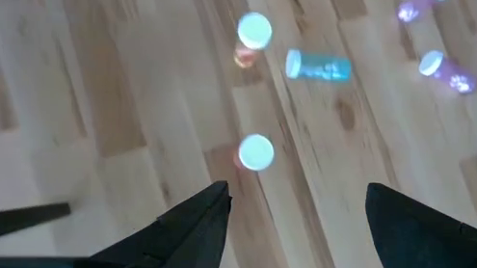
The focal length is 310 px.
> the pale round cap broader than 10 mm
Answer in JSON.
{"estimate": true}
